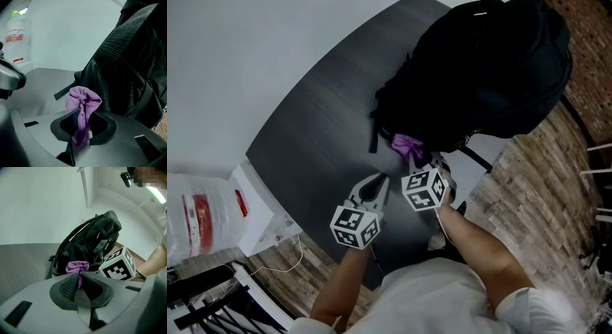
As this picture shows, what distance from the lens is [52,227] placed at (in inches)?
21.27

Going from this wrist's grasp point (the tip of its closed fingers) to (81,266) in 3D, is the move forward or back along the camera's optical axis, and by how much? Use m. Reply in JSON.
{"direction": "forward", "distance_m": 0.098}

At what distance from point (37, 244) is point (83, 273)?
1.862 feet

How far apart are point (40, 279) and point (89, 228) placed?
12.78 inches

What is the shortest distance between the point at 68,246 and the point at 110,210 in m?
0.323

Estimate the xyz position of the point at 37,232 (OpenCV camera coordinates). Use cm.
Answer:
(-47.6, -19.0, 37.2)

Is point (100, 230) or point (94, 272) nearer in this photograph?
point (94, 272)

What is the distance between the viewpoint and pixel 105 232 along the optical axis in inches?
8.30

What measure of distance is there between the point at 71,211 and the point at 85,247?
922mm

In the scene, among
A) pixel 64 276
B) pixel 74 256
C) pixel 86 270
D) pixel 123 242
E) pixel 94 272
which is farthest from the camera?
pixel 123 242

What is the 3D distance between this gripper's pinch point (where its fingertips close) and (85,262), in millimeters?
105

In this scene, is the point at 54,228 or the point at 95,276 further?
the point at 54,228

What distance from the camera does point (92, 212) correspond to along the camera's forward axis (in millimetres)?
1566

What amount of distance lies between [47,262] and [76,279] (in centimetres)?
27.1

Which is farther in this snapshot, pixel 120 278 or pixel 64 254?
pixel 64 254

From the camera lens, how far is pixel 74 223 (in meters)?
1.134

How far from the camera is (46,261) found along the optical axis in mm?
264

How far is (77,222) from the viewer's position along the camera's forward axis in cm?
124.2

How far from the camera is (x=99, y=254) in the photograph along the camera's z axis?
0.284 meters

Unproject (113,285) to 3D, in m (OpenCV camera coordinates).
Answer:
(0.041, 0.048, 0.055)

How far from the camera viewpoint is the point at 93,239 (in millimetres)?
230

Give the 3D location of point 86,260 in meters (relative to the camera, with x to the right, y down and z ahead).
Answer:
(0.012, 0.049, 0.240)

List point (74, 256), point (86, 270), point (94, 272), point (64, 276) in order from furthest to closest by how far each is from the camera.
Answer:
point (74, 256) > point (86, 270) > point (94, 272) > point (64, 276)

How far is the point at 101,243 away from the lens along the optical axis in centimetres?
20.0

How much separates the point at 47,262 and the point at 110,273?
33.6 cm

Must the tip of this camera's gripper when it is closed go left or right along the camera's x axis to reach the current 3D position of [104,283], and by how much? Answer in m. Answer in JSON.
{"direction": "right", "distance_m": 0.030}

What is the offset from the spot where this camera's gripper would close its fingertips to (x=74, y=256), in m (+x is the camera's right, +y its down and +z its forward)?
(-0.044, -0.019, 0.115)
